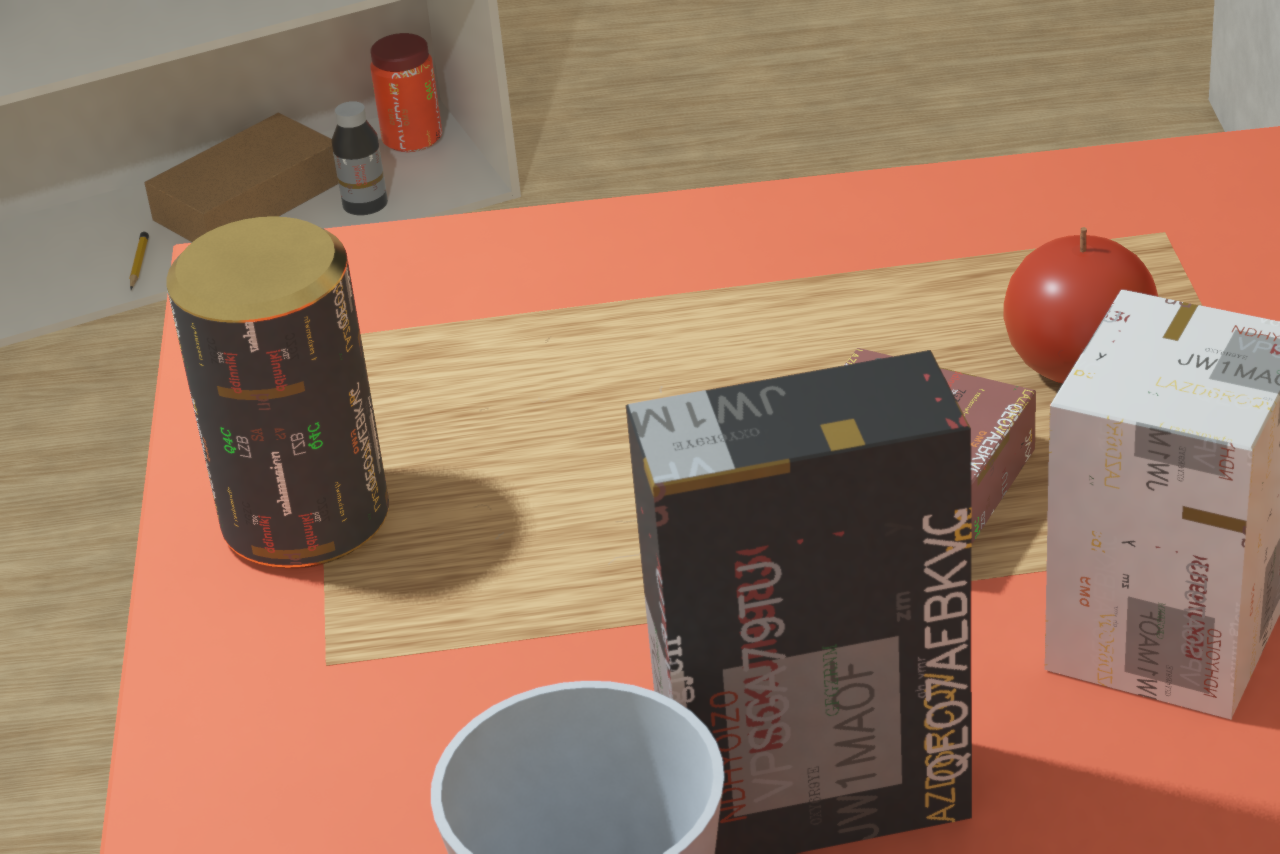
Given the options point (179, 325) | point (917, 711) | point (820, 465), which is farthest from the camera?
point (179, 325)

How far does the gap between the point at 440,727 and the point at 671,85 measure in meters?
2.013

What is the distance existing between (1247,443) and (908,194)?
14.82 inches

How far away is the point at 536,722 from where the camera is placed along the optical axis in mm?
806

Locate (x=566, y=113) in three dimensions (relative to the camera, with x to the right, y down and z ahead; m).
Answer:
(-0.080, -0.340, 2.845)

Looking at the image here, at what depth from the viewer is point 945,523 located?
0.791 metres

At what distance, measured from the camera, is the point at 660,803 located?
2.670 feet

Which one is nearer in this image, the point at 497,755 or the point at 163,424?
the point at 497,755

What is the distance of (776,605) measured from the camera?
2.614 ft

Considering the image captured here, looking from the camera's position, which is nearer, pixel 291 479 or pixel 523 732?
pixel 523 732

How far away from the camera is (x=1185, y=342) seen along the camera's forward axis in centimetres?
87.4

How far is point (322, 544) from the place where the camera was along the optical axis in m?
0.991

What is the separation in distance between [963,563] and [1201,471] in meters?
0.094

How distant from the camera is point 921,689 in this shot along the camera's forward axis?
32.64 inches

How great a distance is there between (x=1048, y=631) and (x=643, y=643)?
0.147 meters

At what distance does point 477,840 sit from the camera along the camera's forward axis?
0.800 metres

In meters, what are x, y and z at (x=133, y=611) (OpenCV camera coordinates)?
(-0.191, 0.070, 0.988)
